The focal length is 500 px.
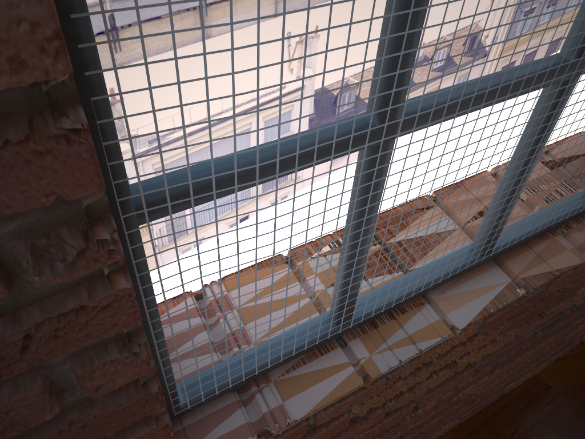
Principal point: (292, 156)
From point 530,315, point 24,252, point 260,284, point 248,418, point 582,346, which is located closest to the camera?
point 24,252

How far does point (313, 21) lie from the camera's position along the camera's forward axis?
5.38 m

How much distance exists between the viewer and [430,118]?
504 millimetres

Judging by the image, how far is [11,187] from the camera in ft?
0.84

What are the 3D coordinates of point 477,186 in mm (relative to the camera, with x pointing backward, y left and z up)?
(-1070, -393, -63)

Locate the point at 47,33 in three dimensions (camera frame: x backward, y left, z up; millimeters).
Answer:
(-219, 106, 53)

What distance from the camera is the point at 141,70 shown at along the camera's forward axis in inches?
172

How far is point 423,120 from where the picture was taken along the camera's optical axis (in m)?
0.55

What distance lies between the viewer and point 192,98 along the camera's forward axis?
490 centimetres

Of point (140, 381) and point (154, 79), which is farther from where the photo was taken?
point (154, 79)

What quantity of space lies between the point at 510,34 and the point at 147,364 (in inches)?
368

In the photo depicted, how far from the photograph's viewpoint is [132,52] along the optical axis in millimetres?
4212

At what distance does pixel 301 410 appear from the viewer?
711 millimetres

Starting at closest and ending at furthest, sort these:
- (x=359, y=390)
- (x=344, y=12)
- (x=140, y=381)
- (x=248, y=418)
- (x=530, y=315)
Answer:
(x=140, y=381), (x=248, y=418), (x=359, y=390), (x=530, y=315), (x=344, y=12)

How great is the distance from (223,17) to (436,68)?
416 centimetres

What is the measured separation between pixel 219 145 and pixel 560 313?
459cm

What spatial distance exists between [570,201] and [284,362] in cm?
67

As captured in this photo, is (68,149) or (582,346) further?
(582,346)

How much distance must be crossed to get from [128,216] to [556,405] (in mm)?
1489

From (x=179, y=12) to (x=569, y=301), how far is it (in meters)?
3.87

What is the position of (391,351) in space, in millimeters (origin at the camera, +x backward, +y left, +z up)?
(-784, -154, -305)

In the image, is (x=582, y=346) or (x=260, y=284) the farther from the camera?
(x=582, y=346)

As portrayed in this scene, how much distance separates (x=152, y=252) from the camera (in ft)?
19.1
